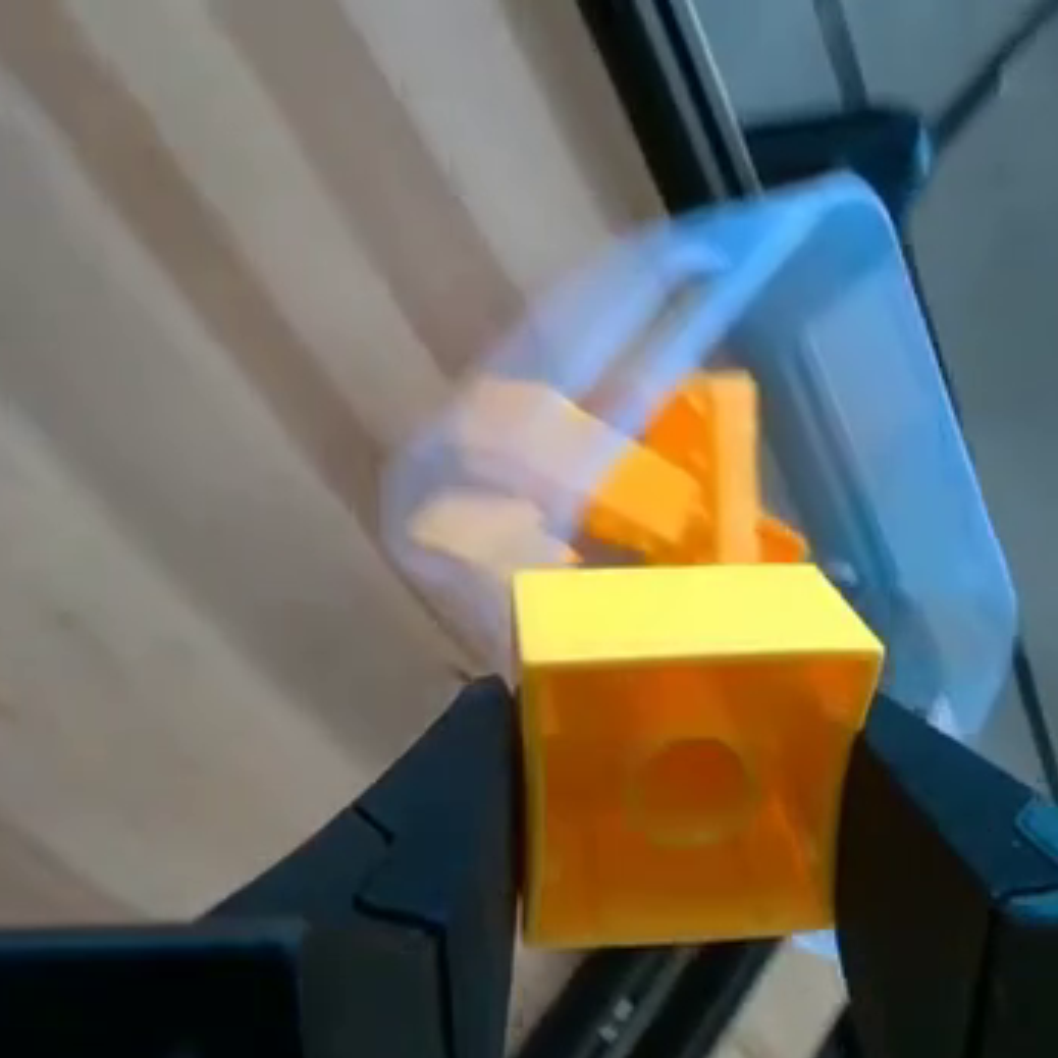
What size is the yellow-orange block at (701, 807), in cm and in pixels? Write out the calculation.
Real size ≈ 3.7 cm
Endpoints: (694, 567), (706, 943)
Size in pixels = √((706 − 694)² + (943 − 567)²) = 376 px
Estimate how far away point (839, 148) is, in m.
0.332
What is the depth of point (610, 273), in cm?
27.2
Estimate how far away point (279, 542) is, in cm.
24.2
